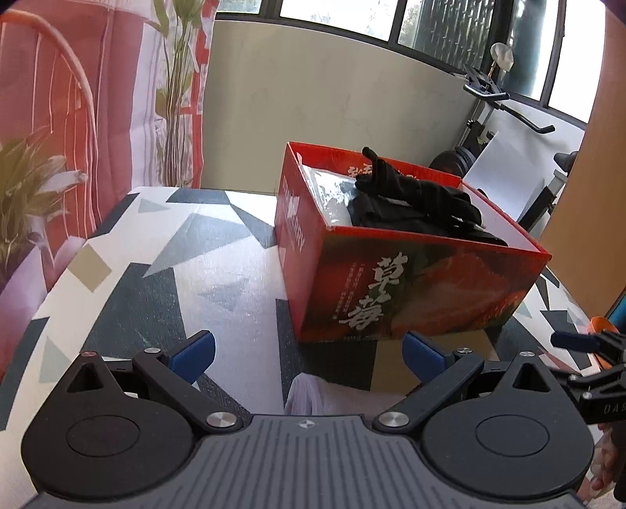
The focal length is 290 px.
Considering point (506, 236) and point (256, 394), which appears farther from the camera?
point (506, 236)

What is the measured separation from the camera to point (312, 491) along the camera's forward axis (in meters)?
0.04

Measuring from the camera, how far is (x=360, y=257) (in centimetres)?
21.6

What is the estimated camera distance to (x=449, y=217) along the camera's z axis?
32.7 centimetres

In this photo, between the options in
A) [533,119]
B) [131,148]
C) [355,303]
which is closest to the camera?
[355,303]

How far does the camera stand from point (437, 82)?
1.39 m

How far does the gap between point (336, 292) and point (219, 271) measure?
15.9 cm

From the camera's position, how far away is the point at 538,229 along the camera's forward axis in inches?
37.93

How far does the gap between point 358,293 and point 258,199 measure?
325mm

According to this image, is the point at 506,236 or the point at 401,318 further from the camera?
the point at 506,236

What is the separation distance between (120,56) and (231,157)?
133.6 cm

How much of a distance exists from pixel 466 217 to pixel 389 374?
216 millimetres

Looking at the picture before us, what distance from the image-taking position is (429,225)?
0.30 metres

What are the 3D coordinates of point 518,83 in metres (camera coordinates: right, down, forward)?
(1.357, -1.155, 1.227)

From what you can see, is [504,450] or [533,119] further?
[533,119]

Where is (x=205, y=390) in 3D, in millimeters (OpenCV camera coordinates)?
(-83, 103, 212)

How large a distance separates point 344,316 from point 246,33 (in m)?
1.54

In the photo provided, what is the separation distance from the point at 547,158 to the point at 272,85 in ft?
4.86

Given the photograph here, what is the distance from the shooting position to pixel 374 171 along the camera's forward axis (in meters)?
0.29

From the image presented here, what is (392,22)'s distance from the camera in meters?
1.25

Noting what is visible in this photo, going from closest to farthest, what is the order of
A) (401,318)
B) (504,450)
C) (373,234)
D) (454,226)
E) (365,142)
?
(504,450) → (373,234) → (401,318) → (454,226) → (365,142)

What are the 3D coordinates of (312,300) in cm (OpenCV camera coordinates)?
(0.4, 3.0, 23.6)

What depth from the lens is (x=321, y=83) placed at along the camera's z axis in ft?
4.46
